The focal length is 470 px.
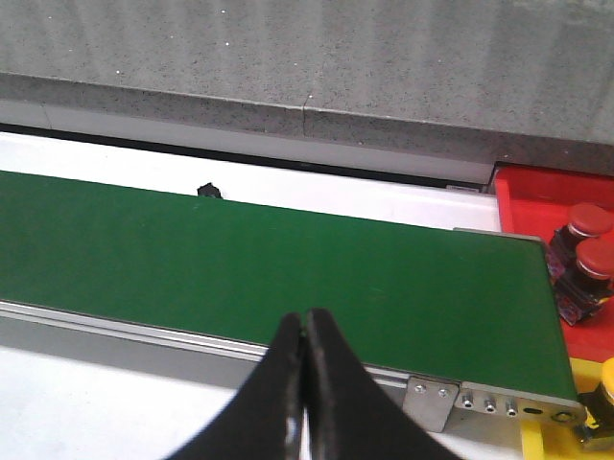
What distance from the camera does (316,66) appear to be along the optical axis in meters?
0.594

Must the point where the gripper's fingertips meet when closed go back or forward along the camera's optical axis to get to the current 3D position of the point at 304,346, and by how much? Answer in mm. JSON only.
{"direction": "back", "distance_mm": 22}

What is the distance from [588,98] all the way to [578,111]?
0.125ft

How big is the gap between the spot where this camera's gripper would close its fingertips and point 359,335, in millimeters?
231

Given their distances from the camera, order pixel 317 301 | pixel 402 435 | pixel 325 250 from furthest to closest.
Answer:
pixel 325 250 > pixel 317 301 > pixel 402 435

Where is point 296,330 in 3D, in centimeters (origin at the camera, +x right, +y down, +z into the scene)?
(-0.2, 2.4, 10.1)

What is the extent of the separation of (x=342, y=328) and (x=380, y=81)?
13.15 inches

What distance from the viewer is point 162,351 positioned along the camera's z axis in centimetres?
40.4

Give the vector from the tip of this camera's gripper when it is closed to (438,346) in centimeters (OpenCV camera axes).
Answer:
(9.1, 5.7, 21.6)

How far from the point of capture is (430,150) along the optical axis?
523mm

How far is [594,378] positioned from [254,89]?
1.416ft

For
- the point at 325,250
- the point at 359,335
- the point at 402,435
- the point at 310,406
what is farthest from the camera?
the point at 325,250

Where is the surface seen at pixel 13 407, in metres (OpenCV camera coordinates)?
(-0.226, 0.147, 0.371)

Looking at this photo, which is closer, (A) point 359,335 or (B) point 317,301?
(A) point 359,335

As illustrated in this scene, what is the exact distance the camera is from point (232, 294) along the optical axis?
0.363 meters

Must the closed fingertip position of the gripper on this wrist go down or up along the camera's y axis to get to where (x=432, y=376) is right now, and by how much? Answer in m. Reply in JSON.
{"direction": "down", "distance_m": 0.073}

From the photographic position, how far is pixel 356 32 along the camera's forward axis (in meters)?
0.675

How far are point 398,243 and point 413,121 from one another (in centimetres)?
16.2

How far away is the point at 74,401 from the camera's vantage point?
37.5cm

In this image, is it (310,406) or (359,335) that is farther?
(359,335)

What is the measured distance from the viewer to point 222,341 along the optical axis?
1.099ft

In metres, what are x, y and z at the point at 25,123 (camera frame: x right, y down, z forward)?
(-0.389, -0.134, 0.665)

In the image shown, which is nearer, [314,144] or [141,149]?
[314,144]

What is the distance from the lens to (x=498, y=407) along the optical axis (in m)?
0.310

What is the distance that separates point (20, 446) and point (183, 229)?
0.200 m

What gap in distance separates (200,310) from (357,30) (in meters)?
0.496

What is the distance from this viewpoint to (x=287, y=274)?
0.380 metres
